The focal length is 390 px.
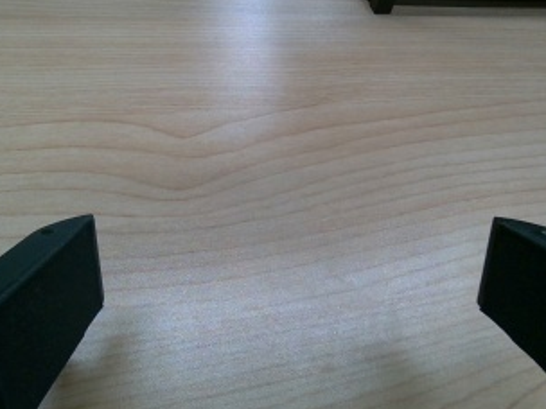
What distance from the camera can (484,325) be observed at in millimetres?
118

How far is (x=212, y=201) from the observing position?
0.13m

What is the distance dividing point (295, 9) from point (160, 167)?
0.13 metres

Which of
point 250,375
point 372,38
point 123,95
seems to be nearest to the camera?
point 250,375

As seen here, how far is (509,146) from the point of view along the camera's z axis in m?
0.17

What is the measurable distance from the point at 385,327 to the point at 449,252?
38 mm

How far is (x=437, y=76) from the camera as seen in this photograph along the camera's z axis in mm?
190

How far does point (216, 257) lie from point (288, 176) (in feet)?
0.14

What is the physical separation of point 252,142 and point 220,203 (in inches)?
1.24

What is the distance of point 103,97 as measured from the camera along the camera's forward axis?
15.4 centimetres

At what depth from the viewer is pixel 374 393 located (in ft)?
0.34

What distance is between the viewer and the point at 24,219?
0.12 meters

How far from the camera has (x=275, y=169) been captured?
5.64 inches

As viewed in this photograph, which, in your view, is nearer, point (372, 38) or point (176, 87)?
point (176, 87)

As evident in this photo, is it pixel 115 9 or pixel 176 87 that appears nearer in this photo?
pixel 176 87

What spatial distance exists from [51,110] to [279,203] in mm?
96

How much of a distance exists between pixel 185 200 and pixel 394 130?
3.58 inches

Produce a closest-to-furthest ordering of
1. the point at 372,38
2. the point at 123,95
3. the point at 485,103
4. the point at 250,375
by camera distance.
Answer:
the point at 250,375
the point at 123,95
the point at 485,103
the point at 372,38

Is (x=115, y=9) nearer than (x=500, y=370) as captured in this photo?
No

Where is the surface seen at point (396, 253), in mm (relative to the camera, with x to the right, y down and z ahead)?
(40, 16, 129)

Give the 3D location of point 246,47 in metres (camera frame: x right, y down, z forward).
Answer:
(-0.013, -0.075, 0.186)

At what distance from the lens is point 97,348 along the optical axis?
9.9 cm

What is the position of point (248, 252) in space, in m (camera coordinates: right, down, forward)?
(-0.008, 0.015, 0.122)
